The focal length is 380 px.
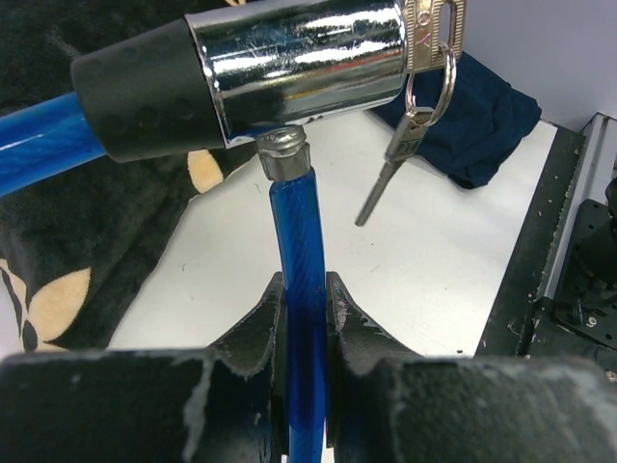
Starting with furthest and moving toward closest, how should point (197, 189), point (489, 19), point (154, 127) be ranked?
1. point (489, 19)
2. point (197, 189)
3. point (154, 127)

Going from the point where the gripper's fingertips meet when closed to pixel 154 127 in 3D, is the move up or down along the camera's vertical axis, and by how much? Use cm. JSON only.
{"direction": "up", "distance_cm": 3.7}

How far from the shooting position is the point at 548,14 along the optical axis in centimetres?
54.5

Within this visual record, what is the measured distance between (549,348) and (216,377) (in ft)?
1.45

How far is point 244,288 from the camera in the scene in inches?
15.80

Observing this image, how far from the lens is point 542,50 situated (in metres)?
0.58

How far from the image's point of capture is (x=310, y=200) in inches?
3.54

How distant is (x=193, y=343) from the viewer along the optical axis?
1.201ft

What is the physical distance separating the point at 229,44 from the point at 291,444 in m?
0.10

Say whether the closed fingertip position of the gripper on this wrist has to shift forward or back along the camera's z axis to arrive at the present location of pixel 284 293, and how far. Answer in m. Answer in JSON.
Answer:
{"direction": "back", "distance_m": 0.037}

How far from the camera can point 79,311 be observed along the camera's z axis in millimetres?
327

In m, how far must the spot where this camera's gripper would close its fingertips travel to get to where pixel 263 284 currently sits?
0.26

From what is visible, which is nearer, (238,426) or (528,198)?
(238,426)

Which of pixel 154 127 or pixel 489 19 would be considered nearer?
pixel 154 127

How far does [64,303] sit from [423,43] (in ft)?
1.14

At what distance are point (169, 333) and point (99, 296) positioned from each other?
0.07 metres

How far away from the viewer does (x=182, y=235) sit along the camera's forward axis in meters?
0.43

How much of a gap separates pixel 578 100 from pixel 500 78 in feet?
0.46

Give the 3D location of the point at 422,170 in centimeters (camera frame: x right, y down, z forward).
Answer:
(14.8, -8.3, 51.6)

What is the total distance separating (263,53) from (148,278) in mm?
384

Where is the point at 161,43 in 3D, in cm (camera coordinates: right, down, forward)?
(-2.6, -3.1, 6.3)

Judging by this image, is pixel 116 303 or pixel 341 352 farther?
pixel 116 303

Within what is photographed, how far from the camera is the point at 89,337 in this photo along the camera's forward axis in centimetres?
33.6

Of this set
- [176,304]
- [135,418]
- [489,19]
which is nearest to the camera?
[135,418]

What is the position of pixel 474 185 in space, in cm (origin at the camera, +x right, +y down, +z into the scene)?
(20.7, -5.8, 48.5)

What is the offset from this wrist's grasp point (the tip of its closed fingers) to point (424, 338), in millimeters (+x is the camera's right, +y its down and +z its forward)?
(115, 91, 236)

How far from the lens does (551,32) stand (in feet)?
1.83
